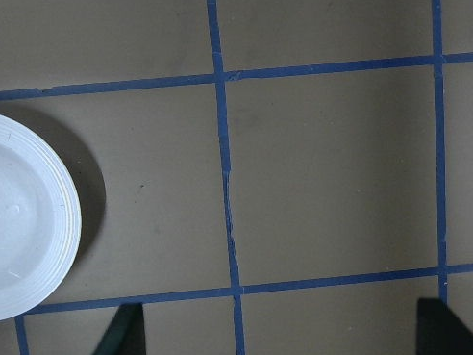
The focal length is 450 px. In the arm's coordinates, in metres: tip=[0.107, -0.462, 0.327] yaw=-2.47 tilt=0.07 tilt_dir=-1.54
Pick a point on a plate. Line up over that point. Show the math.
Plate: pixel (8, 220)
Going straight down, the gripper lands at: (244, 184)
Offset right in the picture ≈ -0.255 m
Offset up in the picture ≈ -0.031 m
Picture right, in the arm's axes = (cos(yaw), sin(yaw)) = (cos(-2.47), sin(-2.47)) = (-0.783, -0.622)
Picture up, in the arm's axes = (-sin(yaw), cos(yaw)) = (0.622, -0.783)
Move = offset right × picture right + offset up × picture up = -0.255 × (-0.783, -0.622) + (-0.031) × (0.622, -0.783) = (0.180, 0.183) m
Target = tip + move = (0.107, -0.462) + (0.180, 0.183) = (0.287, -0.279) m
Length of the move = √(0.180² + 0.183²) = 0.257 m
Already lined up (within 0.02 m)? 0.257 ≥ 0.02, so no
